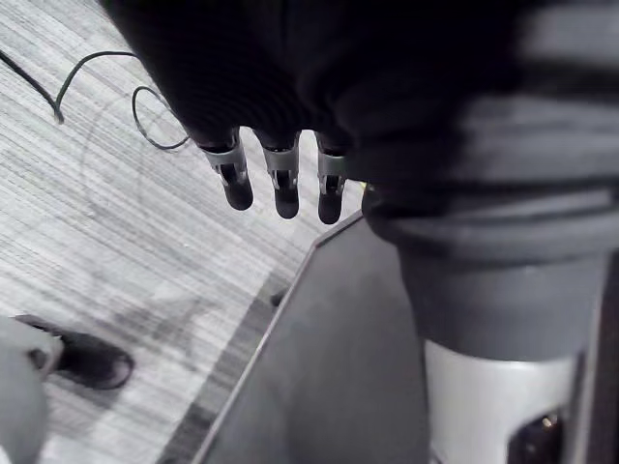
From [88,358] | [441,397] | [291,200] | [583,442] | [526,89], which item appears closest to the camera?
[526,89]

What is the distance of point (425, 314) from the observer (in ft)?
0.275

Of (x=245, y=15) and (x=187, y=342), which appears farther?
(x=187, y=342)

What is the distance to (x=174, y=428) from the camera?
1.694ft

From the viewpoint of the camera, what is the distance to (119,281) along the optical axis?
0.515 meters

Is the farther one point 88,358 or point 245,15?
point 88,358

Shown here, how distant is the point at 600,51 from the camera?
0.039 meters

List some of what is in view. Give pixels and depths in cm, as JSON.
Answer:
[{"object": "striped floor", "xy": [98, 242], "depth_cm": 51.2}]

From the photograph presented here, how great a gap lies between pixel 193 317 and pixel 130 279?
0.130m

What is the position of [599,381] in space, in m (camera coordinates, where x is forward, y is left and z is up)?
(0.074, -0.072, -0.036)

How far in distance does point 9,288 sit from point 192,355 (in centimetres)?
30.0

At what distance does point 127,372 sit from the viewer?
0.498m

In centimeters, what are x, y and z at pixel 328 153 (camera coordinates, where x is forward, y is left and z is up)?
(13.2, -0.5, 4.0)

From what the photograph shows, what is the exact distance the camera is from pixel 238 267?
603 mm

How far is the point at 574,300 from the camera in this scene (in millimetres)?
64

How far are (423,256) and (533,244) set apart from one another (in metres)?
0.023

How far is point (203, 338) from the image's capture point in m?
0.555

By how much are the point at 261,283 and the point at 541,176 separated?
1.950 ft
